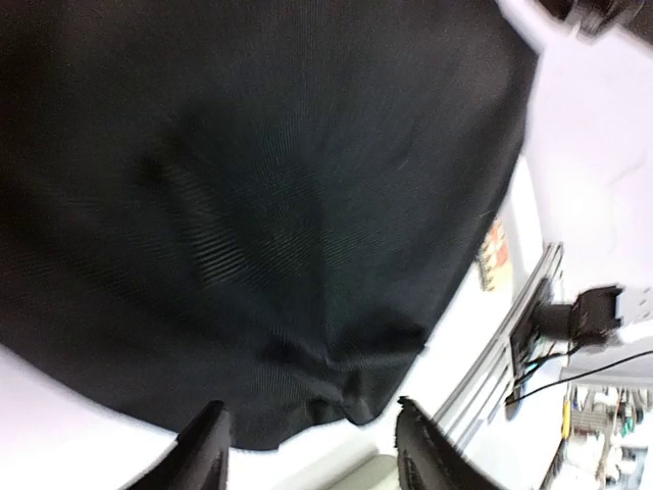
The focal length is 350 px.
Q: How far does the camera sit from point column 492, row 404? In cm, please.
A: 36.4 cm.
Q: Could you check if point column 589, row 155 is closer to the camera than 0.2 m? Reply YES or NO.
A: NO.
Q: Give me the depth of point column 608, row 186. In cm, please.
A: That's 44.5 cm.
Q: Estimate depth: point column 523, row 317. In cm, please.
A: It's roughly 42.6 cm from the lens.
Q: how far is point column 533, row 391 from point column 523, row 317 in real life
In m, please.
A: 0.164 m
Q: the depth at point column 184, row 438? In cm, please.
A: Somewhere near 6.8 cm.
